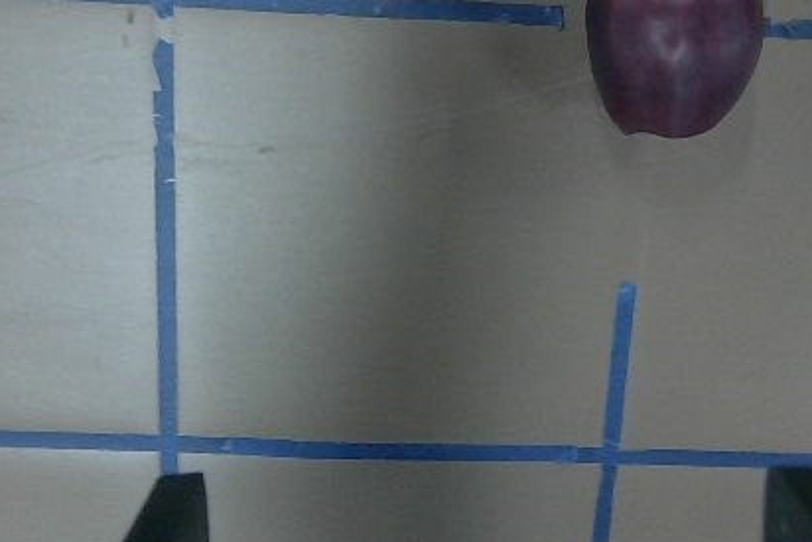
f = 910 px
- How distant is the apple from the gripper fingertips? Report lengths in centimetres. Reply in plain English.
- The apple lies roughly 26.9 centimetres from the fingertips.
